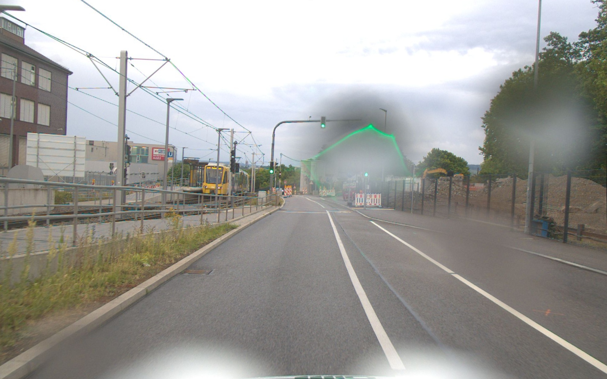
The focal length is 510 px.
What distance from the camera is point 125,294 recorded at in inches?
255

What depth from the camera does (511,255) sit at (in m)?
12.0

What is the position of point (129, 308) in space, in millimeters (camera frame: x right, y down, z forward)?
(-2186, 1428, 6242)

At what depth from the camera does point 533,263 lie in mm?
10736

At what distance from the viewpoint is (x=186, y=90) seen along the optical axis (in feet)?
78.8

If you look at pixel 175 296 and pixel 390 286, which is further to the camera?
pixel 390 286

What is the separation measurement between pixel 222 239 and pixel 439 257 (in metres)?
5.68

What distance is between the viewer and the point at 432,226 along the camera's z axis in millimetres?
19871

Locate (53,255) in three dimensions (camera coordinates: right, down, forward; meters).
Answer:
(-3.22, 0.83, 6.46)

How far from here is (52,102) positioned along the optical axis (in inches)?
2758

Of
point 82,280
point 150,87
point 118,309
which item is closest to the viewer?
point 118,309

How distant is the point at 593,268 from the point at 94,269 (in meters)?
9.20

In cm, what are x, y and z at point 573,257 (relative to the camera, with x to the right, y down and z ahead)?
(597, 153, 1147)

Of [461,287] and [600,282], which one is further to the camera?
[600,282]

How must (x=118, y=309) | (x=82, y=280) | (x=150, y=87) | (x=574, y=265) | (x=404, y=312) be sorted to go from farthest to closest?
(x=150, y=87) → (x=574, y=265) → (x=82, y=280) → (x=404, y=312) → (x=118, y=309)

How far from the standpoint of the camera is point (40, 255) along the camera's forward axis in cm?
654

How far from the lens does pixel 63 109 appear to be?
2867 inches

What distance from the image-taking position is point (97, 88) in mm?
24027

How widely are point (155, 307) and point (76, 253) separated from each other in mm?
1817

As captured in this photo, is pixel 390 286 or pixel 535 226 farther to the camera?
pixel 535 226

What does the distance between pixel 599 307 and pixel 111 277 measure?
666 centimetres

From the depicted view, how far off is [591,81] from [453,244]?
36.0 m

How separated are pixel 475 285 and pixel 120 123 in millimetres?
20072
